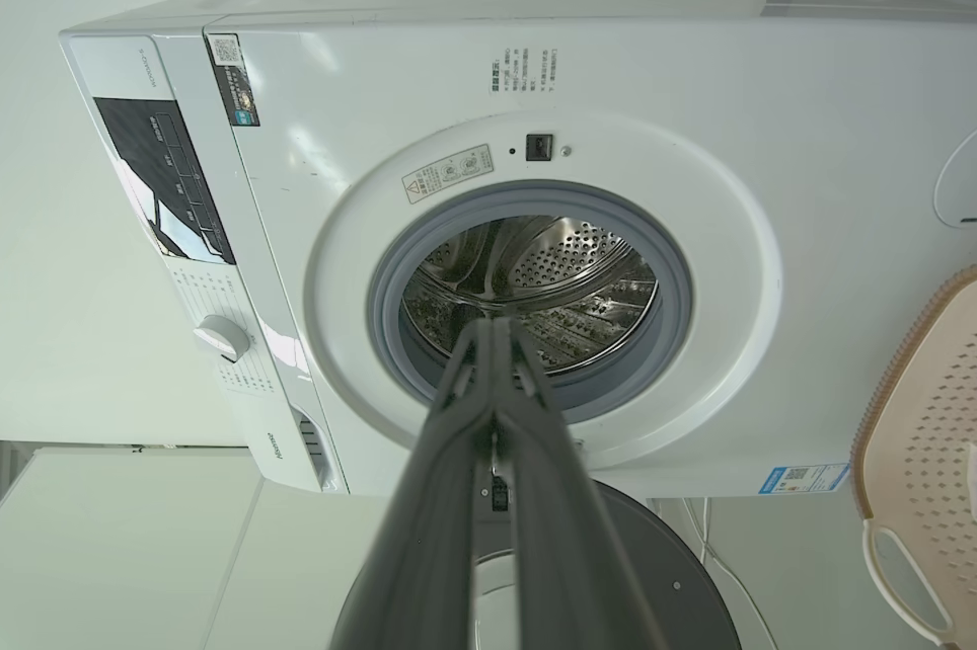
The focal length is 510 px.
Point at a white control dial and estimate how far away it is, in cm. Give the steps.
Position in the image: (218, 330)
Edges: (204, 319), (245, 352)
Apparent span = √((245 − 204)² + (352 − 319)²) = 53 px
Actual span ≈ 5.3 cm
Depth = focal length × actual span ÷ apparent span = 510 × 5.3 ÷ 53 = 51.0 cm
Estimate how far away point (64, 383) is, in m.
1.408
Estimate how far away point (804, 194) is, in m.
0.422
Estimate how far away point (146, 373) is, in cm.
138.2
